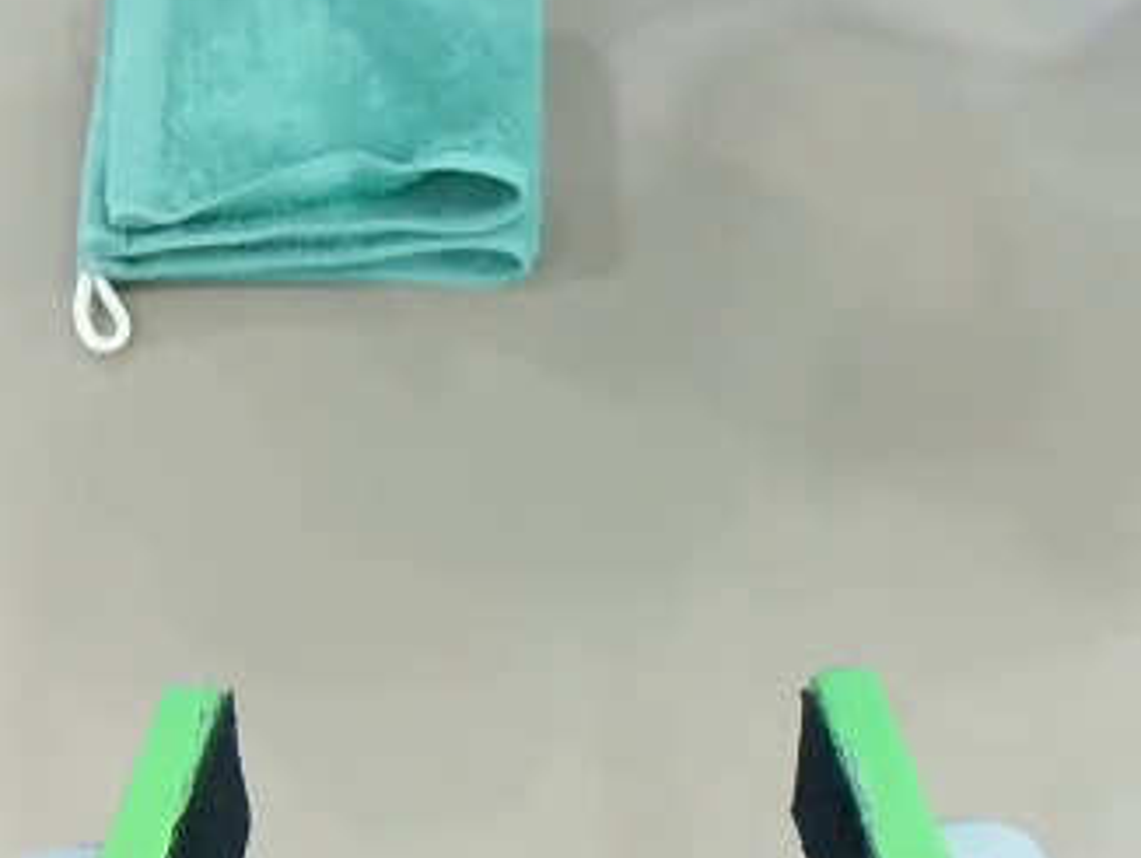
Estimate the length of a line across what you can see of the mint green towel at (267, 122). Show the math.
Real span ≈ 16.7 cm
Endpoints: (92, 122), (540, 122)
Apparent span = 540 - 92 = 448 px
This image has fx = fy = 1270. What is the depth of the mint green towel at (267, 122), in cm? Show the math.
Depth = focal length · real span / apparent span = 1270 · 16.7 / 448 = 47.3 cm
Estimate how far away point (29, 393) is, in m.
0.42
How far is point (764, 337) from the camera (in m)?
0.45
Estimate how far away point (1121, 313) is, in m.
0.47
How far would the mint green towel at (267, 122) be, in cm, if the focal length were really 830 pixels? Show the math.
Depth = focal length · real span / apparent span = 830 · 16.7 / 448 = 30.9 cm
